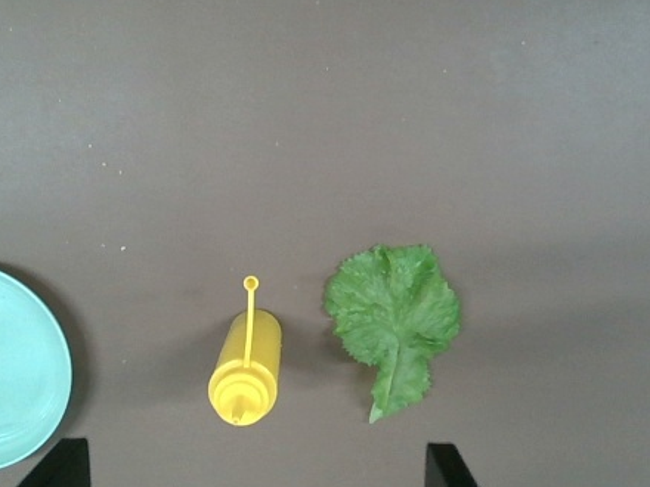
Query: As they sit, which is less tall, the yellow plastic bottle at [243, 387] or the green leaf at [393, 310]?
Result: The green leaf.
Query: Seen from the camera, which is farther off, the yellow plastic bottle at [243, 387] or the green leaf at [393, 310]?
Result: The green leaf.
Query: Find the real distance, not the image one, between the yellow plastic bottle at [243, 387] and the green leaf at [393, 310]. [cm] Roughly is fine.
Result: 19 centimeters.
